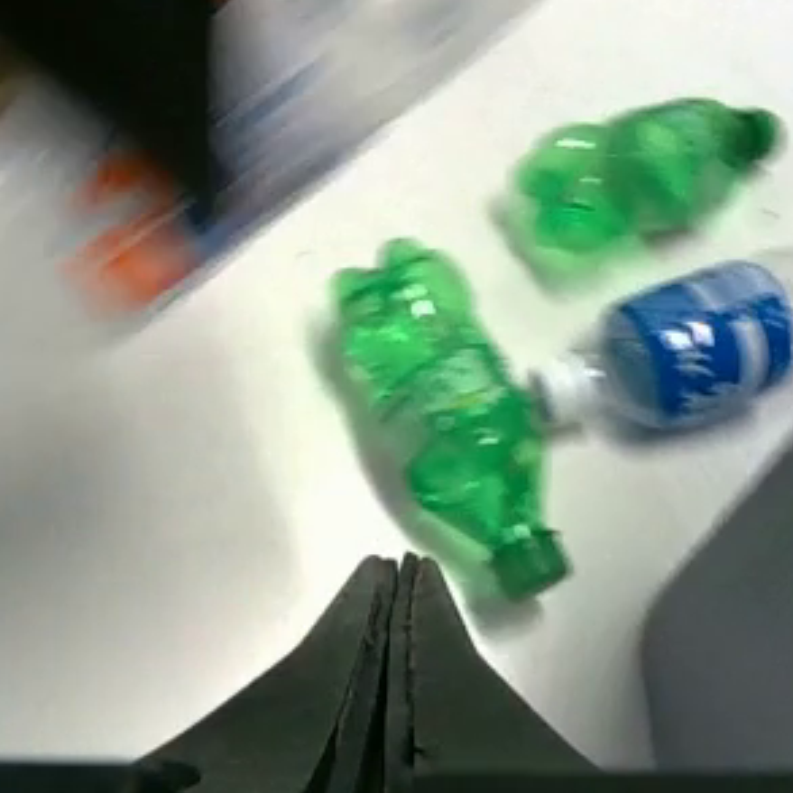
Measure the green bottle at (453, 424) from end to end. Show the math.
True size ≈ 15.7 cm
Edge pixels: (369, 269), (542, 588)
Size in the image = sqrt((542 - 369)^2 + (588 - 269)^2) = 363 px
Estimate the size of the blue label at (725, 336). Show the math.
True size ≈ 7.0 cm
Edge pixels: (649, 364), (791, 312)
Size in the image = sqrt((791 - 649)^2 + (364 - 312)^2) = 151 px
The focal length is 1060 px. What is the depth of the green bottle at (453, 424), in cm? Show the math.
Distance from the camera = focal length * true size / size in the image = 1060 * 15.7 / 363 = 45.8 cm
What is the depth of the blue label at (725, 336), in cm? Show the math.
Distance from the camera = focal length * true size / size in the image = 1060 * 7.0 / 151 = 49.1 cm
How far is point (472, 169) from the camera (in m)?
0.551
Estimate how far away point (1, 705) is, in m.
0.402
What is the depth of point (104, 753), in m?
0.401
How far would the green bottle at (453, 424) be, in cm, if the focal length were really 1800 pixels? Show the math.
Distance from the camera = focal length * true size / size in the image = 1800 * 15.7 / 363 = 77.9 cm
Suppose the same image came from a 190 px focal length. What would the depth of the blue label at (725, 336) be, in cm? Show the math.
Distance from the camera = focal length * true size / size in the image = 190 * 7.0 / 151 = 8.8 cm
